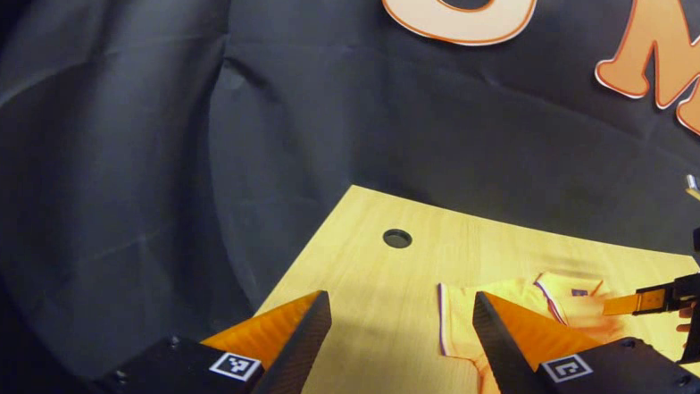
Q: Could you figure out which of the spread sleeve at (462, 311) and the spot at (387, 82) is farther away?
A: spot at (387, 82)
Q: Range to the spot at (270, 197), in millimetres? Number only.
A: 640
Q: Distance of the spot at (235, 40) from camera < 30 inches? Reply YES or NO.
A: YES.
